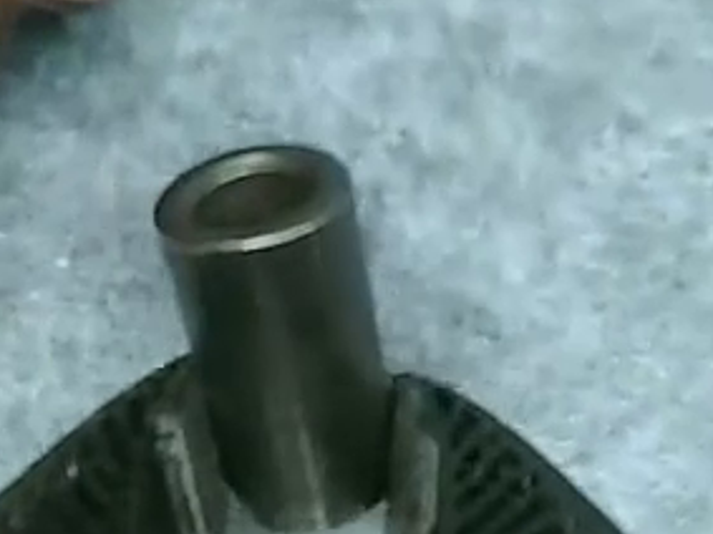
* **the dark sleeve at <270, 301>_width:** 0.7 inches
* **length (the dark sleeve at <270, 301>):** 1.5 inches
* **the dark sleeve at <270, 301> depth from viewpoint:** 3.9 inches
